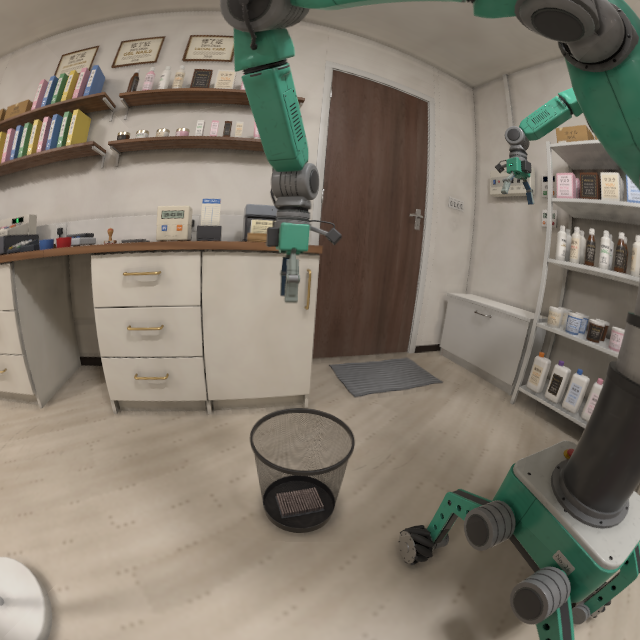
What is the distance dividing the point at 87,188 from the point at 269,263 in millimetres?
1262

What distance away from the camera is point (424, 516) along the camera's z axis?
68.7 cm

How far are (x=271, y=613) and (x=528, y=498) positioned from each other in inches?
23.10

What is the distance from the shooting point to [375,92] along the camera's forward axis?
148.5cm

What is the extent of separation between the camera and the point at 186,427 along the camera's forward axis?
103.1 centimetres

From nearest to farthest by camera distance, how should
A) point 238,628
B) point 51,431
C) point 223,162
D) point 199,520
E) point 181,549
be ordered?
point 238,628 < point 181,549 < point 199,520 < point 51,431 < point 223,162

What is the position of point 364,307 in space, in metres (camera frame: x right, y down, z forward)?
(0.299, -0.084, 1.889)

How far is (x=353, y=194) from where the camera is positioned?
65.06 inches

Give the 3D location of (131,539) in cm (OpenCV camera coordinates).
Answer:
(-51.2, 59.6, 48.1)

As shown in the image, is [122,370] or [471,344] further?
[471,344]

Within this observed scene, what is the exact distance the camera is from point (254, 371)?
1.15 m

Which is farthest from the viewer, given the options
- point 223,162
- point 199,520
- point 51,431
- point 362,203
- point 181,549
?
point 362,203

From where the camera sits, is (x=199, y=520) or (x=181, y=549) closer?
(x=181, y=549)

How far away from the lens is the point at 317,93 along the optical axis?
1374 mm

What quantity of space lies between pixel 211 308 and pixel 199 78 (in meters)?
1.28

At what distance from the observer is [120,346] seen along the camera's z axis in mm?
932

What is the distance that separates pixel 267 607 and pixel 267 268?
1073 millimetres

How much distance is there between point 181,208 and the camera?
1.07 metres

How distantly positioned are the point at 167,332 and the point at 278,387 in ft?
1.71

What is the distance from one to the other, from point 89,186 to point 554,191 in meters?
2.81

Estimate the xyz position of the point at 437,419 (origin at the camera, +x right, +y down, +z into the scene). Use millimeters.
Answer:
(568, 481, 1233)

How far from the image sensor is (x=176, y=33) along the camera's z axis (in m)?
0.95

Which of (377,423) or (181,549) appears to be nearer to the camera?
(181,549)
